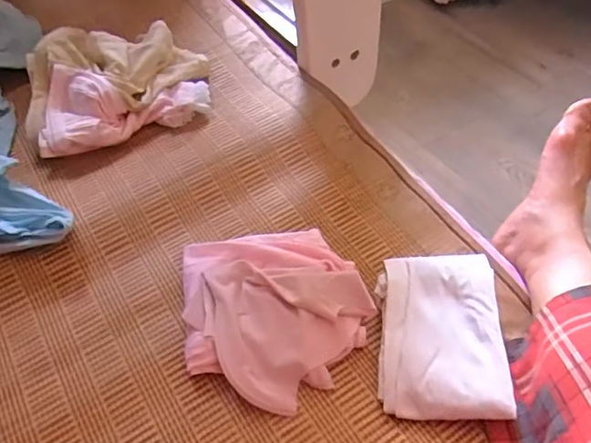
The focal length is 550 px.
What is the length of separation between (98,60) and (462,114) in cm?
98.6

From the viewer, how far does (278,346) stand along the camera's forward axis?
0.482 m

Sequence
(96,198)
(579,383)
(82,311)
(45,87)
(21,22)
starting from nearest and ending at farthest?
1. (579,383)
2. (82,311)
3. (96,198)
4. (45,87)
5. (21,22)

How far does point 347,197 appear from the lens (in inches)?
24.12

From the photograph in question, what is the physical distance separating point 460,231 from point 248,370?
0.886 feet

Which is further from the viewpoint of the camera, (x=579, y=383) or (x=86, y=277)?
(x=86, y=277)

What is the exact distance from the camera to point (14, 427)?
1.527 ft

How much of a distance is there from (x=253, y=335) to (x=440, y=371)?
164 mm

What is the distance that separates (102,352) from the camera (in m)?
0.507

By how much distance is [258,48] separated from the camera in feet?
2.511

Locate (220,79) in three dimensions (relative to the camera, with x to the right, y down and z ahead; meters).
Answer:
(-0.100, -0.189, 0.735)

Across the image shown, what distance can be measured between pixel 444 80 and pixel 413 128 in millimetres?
231

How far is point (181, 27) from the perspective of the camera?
2.638 ft

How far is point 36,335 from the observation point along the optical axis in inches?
20.48

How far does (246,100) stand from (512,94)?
0.995 m

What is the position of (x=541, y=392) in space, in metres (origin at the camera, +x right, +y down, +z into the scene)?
(0.198, 0.138, 0.444)

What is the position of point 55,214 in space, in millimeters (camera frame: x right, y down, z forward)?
(-245, -7, 561)

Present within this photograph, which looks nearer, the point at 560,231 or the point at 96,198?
the point at 560,231

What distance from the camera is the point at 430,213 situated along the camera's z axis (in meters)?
0.598

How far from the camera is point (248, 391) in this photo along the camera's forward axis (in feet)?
1.526

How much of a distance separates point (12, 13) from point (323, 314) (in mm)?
625

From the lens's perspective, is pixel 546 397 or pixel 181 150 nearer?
pixel 546 397

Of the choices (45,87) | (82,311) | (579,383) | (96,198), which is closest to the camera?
(579,383)
